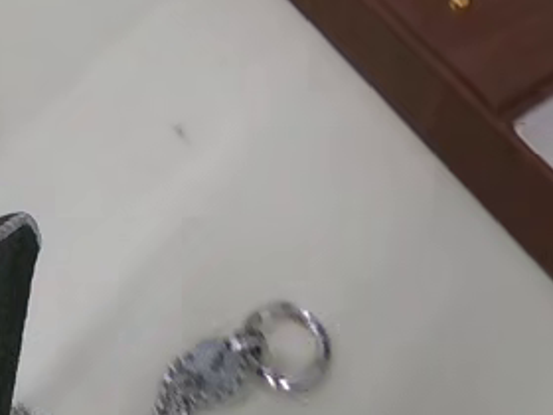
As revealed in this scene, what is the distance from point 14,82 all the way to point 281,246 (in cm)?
9.5

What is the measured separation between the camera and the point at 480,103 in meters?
0.185

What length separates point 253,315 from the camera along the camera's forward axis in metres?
0.179

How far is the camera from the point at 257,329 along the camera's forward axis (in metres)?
0.178

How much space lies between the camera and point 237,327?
0.587 feet

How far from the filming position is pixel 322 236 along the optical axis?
191 millimetres

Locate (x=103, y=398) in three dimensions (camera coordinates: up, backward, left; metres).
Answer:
(-0.042, -0.169, 0.038)

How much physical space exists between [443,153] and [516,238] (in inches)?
1.14

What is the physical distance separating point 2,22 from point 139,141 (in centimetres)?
6.7

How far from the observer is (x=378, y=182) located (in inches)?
7.89

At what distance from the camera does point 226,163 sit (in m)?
0.204

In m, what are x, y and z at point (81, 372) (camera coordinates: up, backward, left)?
(-0.037, -0.172, 0.044)

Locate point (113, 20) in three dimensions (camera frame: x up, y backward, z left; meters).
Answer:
(0.057, -0.235, 0.050)

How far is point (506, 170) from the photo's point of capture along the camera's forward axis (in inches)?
7.23

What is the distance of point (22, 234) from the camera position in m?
0.097

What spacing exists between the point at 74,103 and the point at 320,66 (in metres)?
0.071
